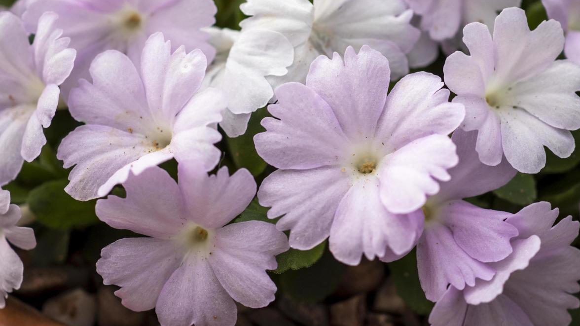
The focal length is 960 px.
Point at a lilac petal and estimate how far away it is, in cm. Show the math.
Position in the image: (146, 205)
Endpoints: (96, 210), (183, 202)
Apparent size = √((183 - 96)² + (210 - 202)²) = 87 px
Real size ≈ 1.1 cm
Depth = focal length · real size / apparent size = 960 · 1.1 / 87 = 12.1 cm
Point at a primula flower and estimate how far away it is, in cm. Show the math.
Position in the image: (357, 156)
Endpoints: (307, 248), (409, 74)
Apparent size = √((409 - 307)² + (248 - 74)²) = 202 px
Real size ≈ 2.6 cm
Depth = focal length · real size / apparent size = 960 · 2.6 / 202 = 12.4 cm
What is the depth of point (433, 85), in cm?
12.3
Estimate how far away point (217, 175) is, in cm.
12.1
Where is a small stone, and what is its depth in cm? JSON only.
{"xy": [72, 309], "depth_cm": 15.0}
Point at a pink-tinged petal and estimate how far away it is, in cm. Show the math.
Position in the image: (300, 130)
Endpoints: (274, 104), (334, 164)
Apparent size = √((334 - 274)² + (164 - 104)²) = 85 px
Real size ≈ 1.1 cm
Depth = focal length · real size / apparent size = 960 · 1.1 / 85 = 12.4 cm
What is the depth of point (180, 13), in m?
0.137
